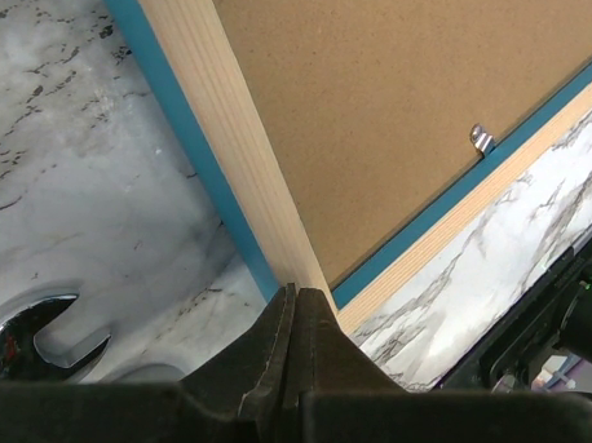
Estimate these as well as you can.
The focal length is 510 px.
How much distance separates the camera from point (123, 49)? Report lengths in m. approximately 0.118 m
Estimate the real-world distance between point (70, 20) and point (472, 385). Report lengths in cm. approximately 30.6 cm
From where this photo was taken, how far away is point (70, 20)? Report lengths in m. approximately 0.109 m
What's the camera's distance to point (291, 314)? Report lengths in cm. approximately 11.6 cm
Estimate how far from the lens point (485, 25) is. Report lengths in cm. approximately 18.0 cm
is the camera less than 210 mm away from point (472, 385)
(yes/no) no
